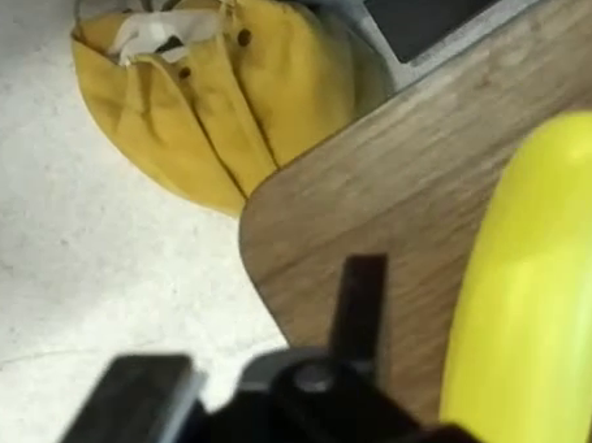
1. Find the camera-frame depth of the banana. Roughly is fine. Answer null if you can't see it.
~6 in
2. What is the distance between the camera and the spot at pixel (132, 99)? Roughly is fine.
~34 in
